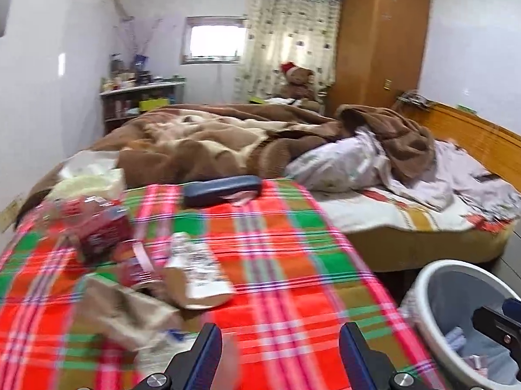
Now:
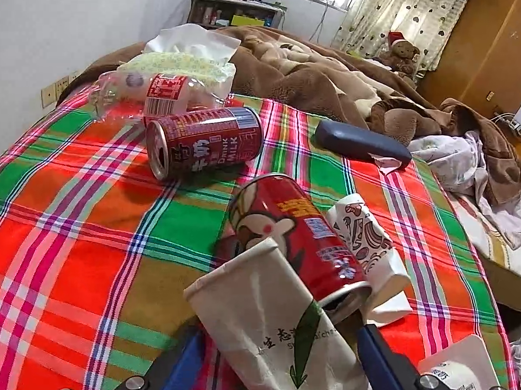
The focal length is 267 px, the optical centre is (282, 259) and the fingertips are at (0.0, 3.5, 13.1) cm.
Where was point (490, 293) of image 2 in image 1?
[354, 257]
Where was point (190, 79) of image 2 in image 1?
[85, 197]
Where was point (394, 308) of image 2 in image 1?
[213, 293]
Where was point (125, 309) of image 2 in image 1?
[71, 329]
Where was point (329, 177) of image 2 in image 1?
[186, 228]
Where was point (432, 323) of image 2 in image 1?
[266, 295]
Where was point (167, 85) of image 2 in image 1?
[73, 206]
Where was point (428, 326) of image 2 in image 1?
[260, 298]
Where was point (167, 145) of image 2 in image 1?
[80, 243]
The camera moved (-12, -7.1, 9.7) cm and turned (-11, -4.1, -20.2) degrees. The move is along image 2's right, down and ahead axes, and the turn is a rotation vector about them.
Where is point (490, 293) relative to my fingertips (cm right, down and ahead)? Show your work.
Same point in image 1: (354, 257)
Lens distortion: too large to triangulate
Depth ≈ 24.1 cm
Right of the camera ≈ 24.5 cm
Down from the camera ≈ 4.1 cm
From the fingertips = (right, down, depth) − fingertips = (24.5, 4.1, 24.1) − (0.0, 3.5, 13.1) = (24.5, 0.6, 11.0) cm
Is that point where the fingertips would close? no
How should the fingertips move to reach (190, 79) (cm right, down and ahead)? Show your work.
Same point in image 1: (85, 197)
Lens distortion: too large to triangulate
Depth ≈ 19.4 cm
Right of the camera ≈ -8.5 cm
Down from the camera ≈ -16.6 cm
From the fingertips = (right, down, depth) − fingertips = (-8.5, -16.6, 19.4) − (0.0, 3.5, 13.1) = (-8.5, -20.1, 6.3) cm
Is that point where the fingertips would close? no
